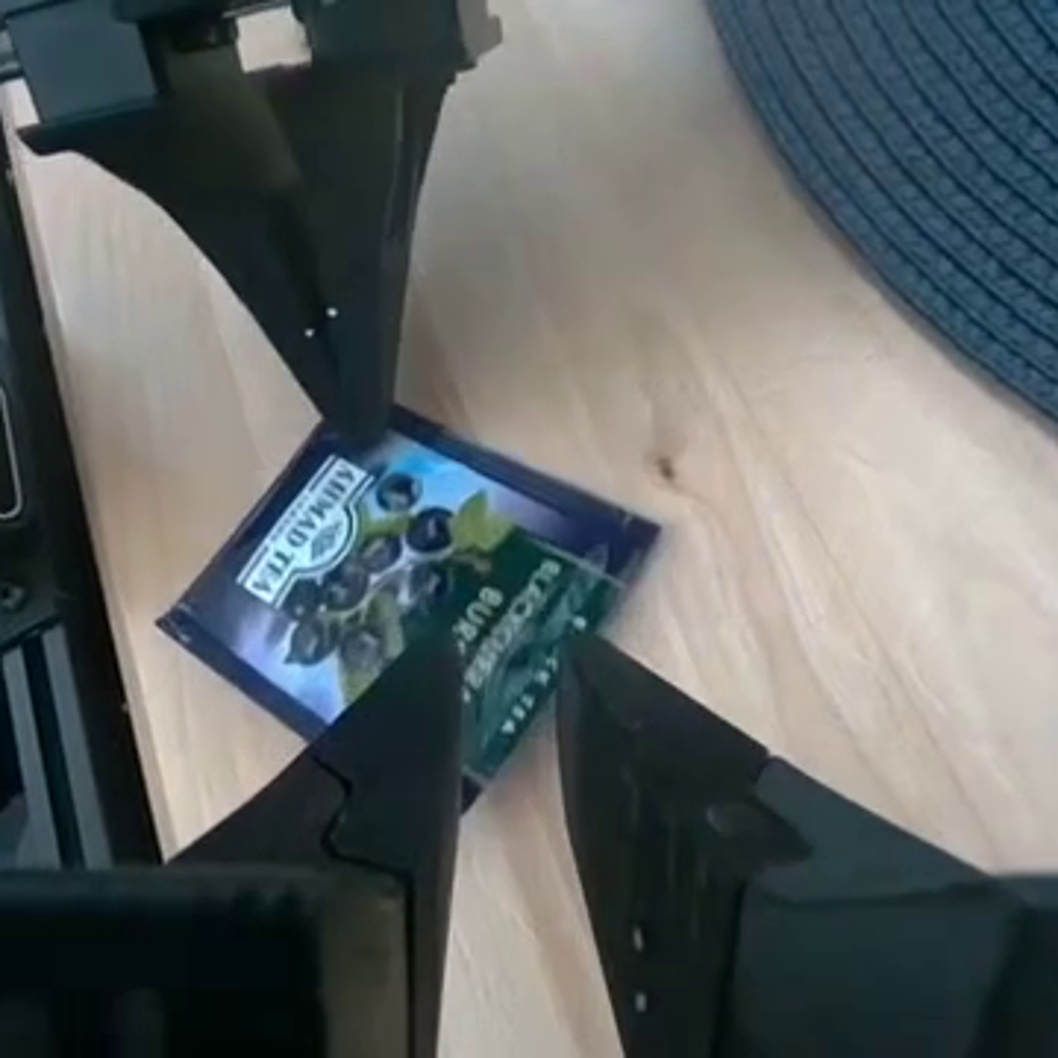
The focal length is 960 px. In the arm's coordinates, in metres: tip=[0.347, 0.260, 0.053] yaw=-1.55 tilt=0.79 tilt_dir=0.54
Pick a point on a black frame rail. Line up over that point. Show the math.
Black frame rail: pixel (48, 589)
Going straight down, the gripper lands at: (649, 731)
Error right in the image ≈ -0.129 m
Error up in the image ≈ 0.035 m
Image right, in the arm's axes = (cos(yaw), sin(yaw)) = (cos(-1.55), sin(-1.55)) = (0.021, -1.000)
Image up, in the arm's axes = (-sin(yaw), cos(yaw)) = (1.000, 0.021)
Move = error right × image right + error up × image up = -0.129 × (0.021, -1.000) + 0.035 × (1.000, 0.021) = (0.032, 0.130) m
New position = tip + move = (0.347, 0.260) + (0.032, 0.130) = (0.379, 0.390) m
Length of the move = √(0.032² + 0.130²) = 0.134 m
Lined up already (within 0.02 m)? 0.134 ≥ 0.02, so no
